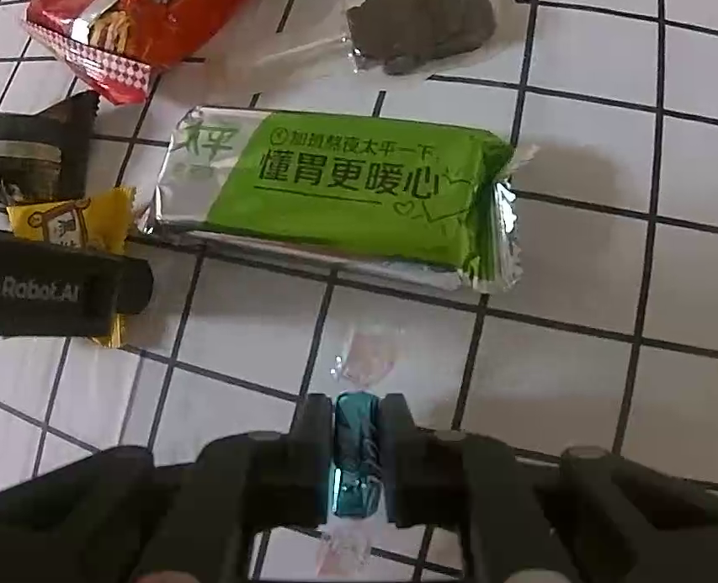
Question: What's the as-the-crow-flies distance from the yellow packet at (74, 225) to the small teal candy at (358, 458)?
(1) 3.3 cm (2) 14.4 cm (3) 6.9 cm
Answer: (2)

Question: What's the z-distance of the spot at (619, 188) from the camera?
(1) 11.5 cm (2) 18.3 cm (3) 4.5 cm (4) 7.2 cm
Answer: (2)

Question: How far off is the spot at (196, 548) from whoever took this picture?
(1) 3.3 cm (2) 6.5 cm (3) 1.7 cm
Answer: (2)

